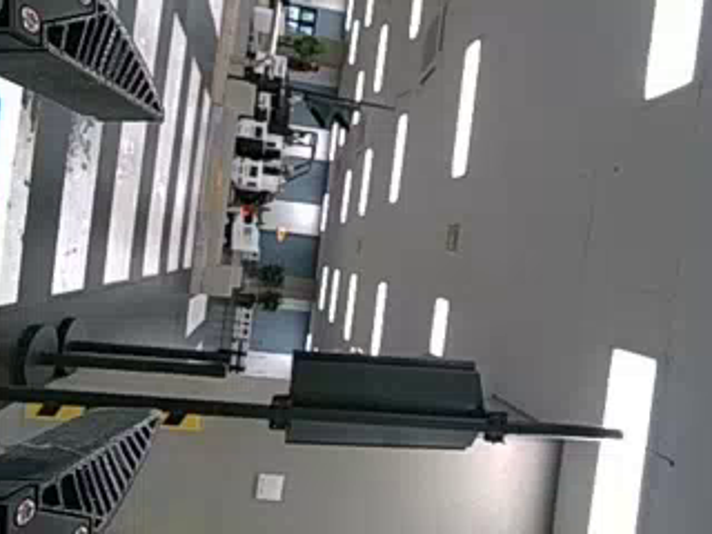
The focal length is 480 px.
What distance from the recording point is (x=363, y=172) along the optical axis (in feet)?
27.85

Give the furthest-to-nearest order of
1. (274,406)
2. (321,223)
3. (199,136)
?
(321,223) > (199,136) > (274,406)

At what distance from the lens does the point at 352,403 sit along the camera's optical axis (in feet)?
5.47

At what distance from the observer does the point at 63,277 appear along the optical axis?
2363 mm

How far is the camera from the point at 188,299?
5.88 m

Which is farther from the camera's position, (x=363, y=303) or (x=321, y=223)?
(x=321, y=223)

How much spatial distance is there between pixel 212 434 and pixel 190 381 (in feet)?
1.06

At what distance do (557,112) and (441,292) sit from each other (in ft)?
6.56

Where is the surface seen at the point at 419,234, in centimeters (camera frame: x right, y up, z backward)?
(69.4, 35.5, -534.4)

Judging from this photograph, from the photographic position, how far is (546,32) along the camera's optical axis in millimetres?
3209

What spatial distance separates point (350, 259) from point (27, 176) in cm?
694.5

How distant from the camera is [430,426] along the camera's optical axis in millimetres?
1653

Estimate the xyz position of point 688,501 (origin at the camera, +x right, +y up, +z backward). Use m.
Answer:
(1.247, -0.883, -1.841)

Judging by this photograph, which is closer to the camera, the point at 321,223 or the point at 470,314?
the point at 470,314

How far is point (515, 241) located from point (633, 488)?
1.67m

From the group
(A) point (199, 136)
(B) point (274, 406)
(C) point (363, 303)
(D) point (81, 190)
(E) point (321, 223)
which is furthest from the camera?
(E) point (321, 223)

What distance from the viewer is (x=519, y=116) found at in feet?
11.27

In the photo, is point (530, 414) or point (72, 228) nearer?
point (72, 228)

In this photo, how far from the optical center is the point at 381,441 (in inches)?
67.95

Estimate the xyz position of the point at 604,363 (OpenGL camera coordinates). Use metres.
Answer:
(1.198, -0.470, -2.362)

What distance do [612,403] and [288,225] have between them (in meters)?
8.09

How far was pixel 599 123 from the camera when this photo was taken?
257.7cm

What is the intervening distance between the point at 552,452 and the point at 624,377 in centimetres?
62.5
